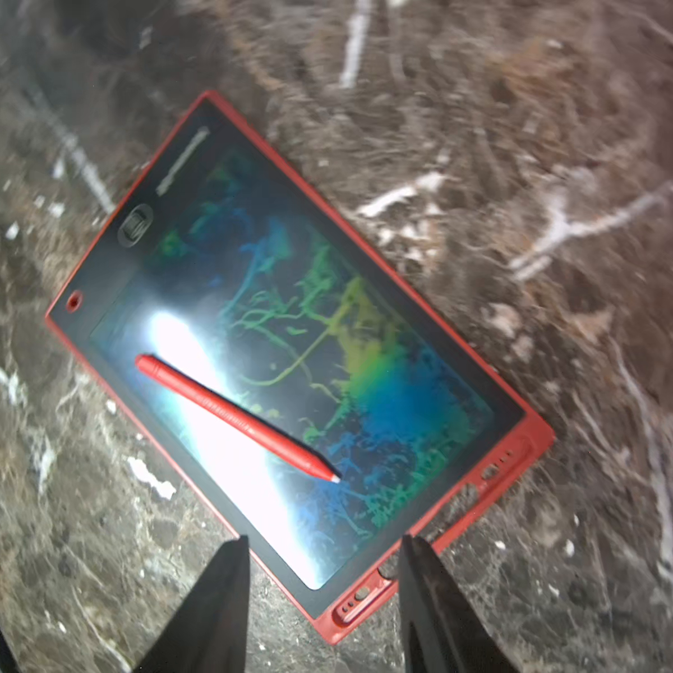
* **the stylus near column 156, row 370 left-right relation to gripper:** left
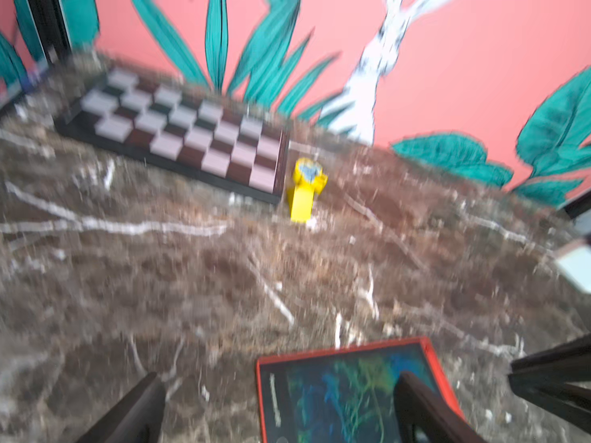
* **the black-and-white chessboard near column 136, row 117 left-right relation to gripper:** left
